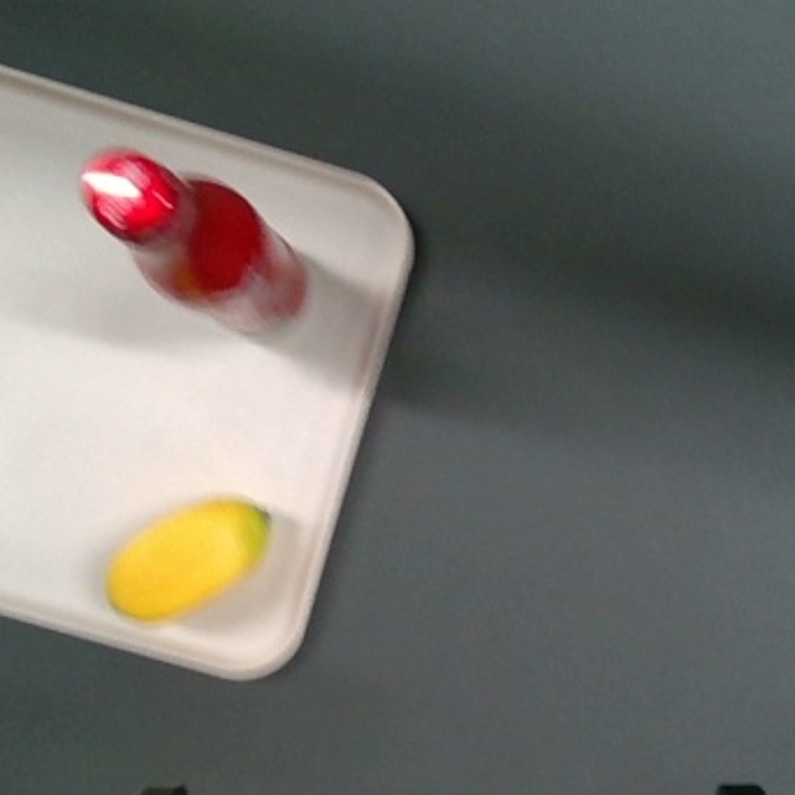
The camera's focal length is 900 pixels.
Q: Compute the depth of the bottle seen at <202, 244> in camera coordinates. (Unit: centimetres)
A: ~33.3 cm.
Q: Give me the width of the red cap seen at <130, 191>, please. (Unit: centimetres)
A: ~3.3 cm.
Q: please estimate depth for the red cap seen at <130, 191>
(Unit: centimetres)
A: ~30.0 cm.
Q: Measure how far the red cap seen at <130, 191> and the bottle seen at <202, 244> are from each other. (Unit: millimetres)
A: ~37 mm.
